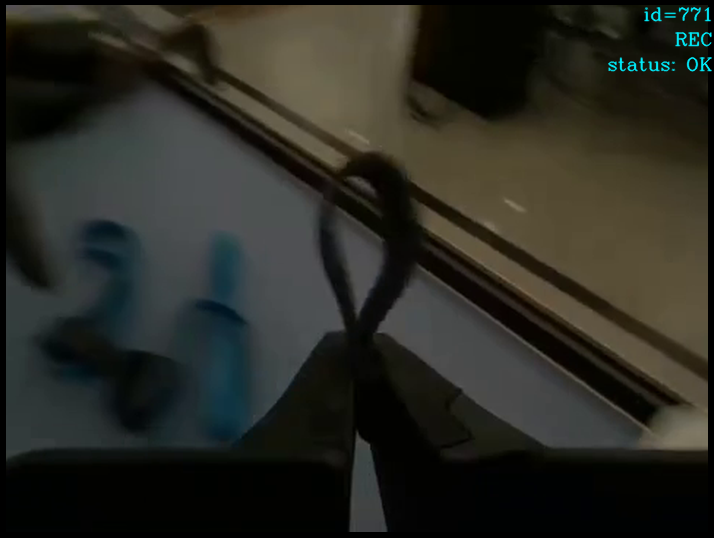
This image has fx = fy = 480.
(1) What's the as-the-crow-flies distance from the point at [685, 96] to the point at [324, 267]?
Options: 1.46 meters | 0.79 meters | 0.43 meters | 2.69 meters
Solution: 2.69 meters
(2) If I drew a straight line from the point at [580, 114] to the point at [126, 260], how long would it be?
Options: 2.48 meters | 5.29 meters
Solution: 2.48 meters
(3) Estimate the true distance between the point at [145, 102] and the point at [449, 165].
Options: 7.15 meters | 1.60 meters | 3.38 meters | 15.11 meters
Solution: 1.60 meters
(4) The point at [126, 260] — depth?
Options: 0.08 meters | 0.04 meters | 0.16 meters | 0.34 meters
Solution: 0.34 meters
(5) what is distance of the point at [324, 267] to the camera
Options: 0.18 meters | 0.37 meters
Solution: 0.37 meters
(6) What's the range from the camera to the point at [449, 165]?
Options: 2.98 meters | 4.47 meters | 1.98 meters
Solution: 1.98 meters
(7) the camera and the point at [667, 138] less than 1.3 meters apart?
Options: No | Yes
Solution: No
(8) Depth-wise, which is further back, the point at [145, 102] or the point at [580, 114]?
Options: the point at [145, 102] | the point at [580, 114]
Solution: the point at [580, 114]
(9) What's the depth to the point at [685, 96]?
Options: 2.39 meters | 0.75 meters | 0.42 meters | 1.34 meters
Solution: 2.39 meters
